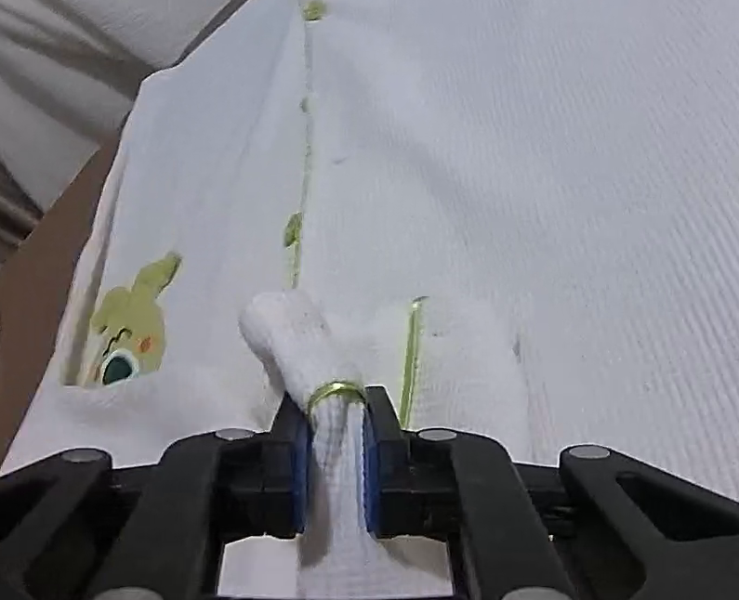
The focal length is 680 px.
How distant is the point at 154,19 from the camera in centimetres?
85.2

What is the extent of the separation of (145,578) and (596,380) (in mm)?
121

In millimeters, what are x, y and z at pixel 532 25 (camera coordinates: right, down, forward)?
(66, -108, 254)

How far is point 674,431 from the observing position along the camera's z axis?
13.4 cm

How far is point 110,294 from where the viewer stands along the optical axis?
0.454 m

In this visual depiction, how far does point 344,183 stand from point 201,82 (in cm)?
31.6

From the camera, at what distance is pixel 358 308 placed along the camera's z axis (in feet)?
0.791

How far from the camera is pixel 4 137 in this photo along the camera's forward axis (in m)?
1.038

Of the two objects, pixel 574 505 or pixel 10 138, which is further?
pixel 10 138

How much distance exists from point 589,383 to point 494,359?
0.031 metres

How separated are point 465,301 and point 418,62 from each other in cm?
14.8

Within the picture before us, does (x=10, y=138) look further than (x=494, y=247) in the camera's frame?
Yes

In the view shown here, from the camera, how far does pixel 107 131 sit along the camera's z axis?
1.012 metres

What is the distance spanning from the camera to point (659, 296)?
15.5 cm

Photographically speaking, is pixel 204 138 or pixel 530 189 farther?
pixel 204 138

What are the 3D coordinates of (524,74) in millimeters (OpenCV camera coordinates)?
(58, -82, 241)

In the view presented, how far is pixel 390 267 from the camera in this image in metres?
0.241
